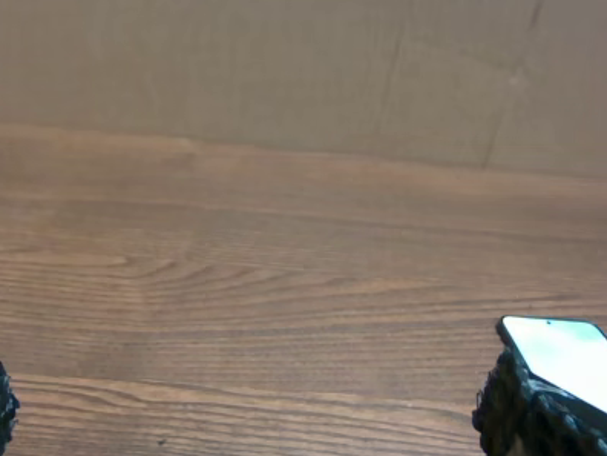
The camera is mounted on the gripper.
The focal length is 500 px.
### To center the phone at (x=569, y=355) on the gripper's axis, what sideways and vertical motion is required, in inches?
8.6 right, 6.6 down

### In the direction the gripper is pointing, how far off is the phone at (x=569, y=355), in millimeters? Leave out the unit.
194

